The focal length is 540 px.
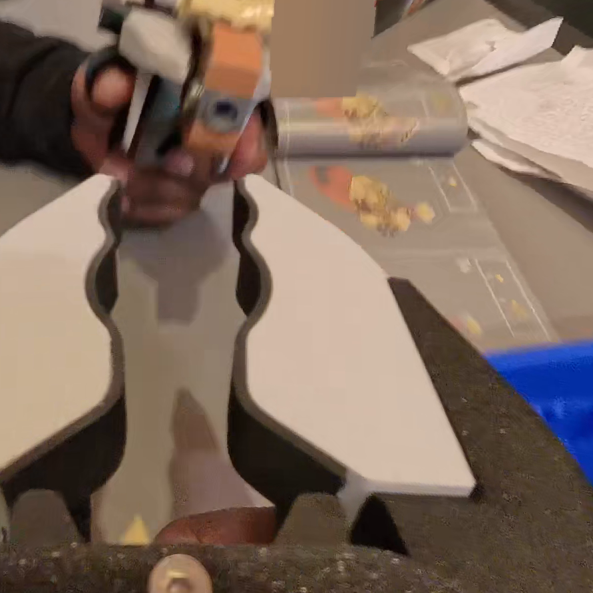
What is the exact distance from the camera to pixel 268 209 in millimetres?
113

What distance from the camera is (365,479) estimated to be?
7.0 centimetres

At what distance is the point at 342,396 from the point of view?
79 millimetres

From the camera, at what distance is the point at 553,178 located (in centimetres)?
39.1

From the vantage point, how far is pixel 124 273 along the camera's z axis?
0.986 feet

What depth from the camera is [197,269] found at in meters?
0.311

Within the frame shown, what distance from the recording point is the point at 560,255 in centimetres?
35.8

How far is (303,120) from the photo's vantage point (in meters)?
0.363

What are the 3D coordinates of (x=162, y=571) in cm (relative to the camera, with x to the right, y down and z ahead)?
(-1.4, 2.6, 5.4)

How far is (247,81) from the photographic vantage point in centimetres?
16.3
